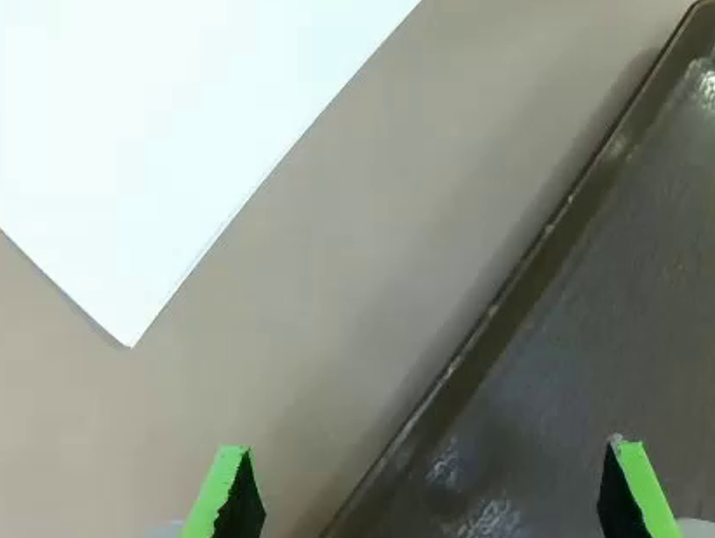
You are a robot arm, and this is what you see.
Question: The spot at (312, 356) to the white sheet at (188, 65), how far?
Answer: 141mm

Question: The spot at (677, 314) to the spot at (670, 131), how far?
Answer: 89mm

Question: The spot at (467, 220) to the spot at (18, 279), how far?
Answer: 197mm

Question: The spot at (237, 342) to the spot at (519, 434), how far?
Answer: 119mm

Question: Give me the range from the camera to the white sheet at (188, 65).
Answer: 269mm

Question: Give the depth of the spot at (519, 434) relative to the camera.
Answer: 241mm

